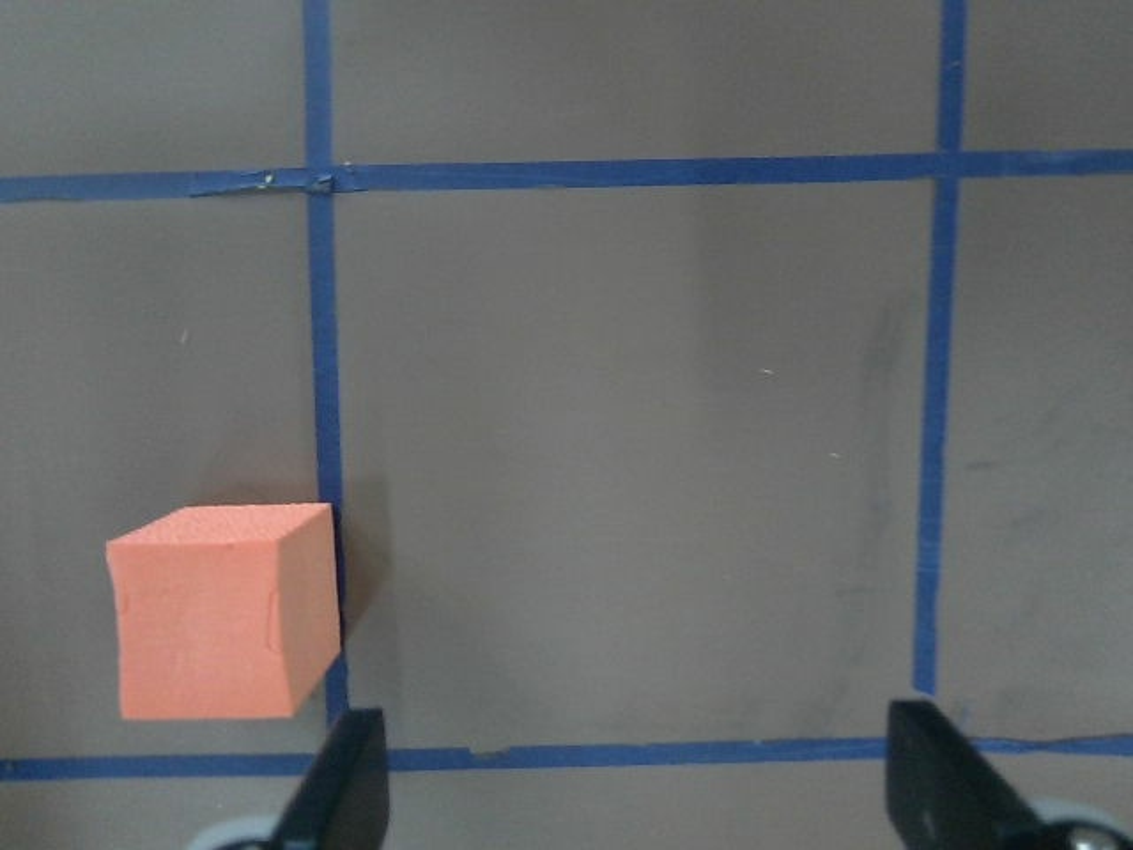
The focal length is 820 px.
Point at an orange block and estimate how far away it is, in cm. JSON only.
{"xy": [223, 608], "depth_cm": 27.4}
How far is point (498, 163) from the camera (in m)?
0.315
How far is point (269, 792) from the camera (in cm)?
34.4
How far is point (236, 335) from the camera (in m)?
0.322
